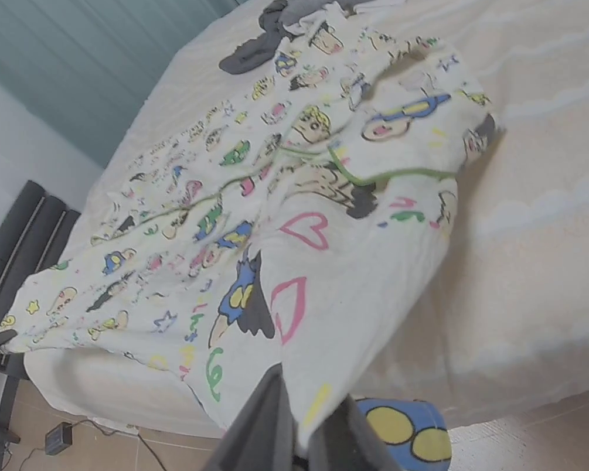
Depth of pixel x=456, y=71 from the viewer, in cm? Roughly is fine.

21 centimetres.

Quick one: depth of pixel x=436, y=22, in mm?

294 millimetres.

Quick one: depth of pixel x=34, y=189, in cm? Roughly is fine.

166 centimetres.

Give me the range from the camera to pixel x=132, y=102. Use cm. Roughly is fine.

179 centimetres.

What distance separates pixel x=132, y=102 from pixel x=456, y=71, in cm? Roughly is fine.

215 centimetres.

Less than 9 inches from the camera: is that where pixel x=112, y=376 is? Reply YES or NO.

NO.

